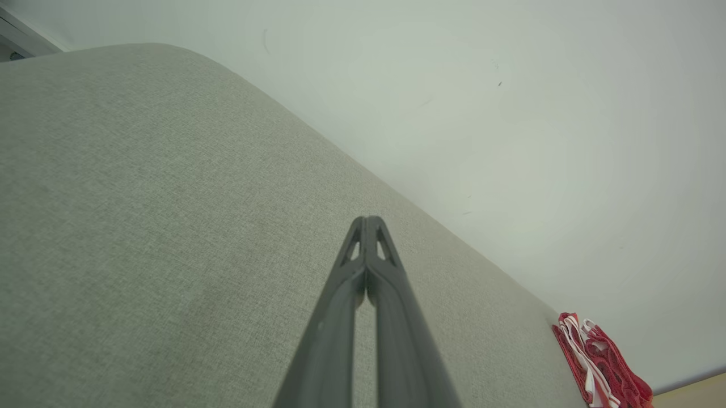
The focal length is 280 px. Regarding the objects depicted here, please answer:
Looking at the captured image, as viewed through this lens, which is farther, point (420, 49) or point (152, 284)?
point (420, 49)

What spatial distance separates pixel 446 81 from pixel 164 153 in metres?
0.455

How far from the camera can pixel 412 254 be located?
1.094 ft

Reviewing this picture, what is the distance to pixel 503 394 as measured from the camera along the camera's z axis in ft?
0.908

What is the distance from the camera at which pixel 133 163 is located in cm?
19.6

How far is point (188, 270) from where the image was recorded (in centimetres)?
17.2

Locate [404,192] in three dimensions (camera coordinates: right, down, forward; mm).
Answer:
(95, -8, 634)

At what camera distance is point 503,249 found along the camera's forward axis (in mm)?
703

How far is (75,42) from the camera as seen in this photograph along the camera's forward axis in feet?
1.691

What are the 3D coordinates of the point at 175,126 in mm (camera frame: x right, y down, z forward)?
(-168, -63, 244)

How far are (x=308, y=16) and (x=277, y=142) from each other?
0.283m

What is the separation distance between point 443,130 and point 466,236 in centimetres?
28.7

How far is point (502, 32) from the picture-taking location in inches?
17.80

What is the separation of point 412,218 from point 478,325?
0.525 feet

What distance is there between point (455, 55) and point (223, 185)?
440 millimetres

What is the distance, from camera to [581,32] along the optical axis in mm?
440

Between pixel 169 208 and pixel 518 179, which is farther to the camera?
pixel 518 179

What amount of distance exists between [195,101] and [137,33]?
0.388 m

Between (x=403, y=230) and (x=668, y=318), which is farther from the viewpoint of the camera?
(x=668, y=318)

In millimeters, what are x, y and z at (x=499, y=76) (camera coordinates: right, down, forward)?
(244, -215, 488)

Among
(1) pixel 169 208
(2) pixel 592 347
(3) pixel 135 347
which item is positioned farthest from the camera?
(2) pixel 592 347

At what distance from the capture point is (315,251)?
0.241 meters

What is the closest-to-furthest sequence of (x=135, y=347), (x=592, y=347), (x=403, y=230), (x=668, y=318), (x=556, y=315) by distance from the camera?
(x=135, y=347), (x=403, y=230), (x=592, y=347), (x=556, y=315), (x=668, y=318)
